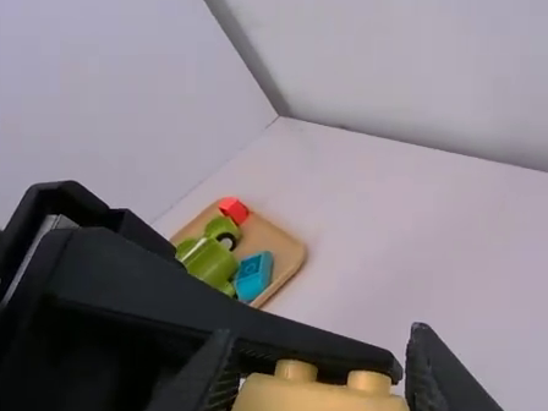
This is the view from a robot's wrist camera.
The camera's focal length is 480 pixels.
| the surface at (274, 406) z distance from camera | 84 millimetres. |
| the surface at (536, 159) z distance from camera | 469 millimetres. |
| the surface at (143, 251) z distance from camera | 117 millimetres. |
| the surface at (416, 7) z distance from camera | 458 millimetres. |
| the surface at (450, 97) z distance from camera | 510 millimetres. |
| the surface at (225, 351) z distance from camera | 86 millimetres. |
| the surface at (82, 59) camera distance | 725 millimetres. |
